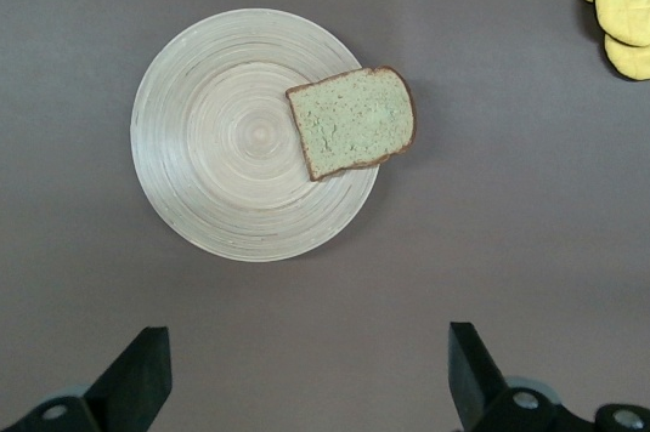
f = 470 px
**What's the hand-relative offset to the bread? [millimetres]**
right: 25, up: 73, forward: 387

